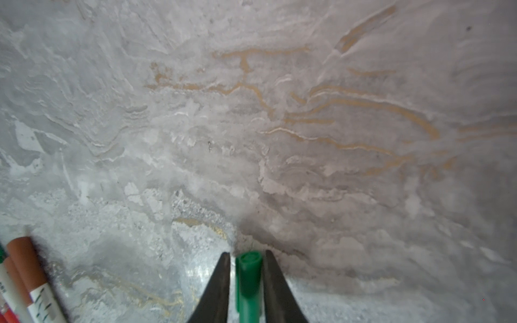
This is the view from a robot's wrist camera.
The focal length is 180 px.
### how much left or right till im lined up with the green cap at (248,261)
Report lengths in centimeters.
right 0.2

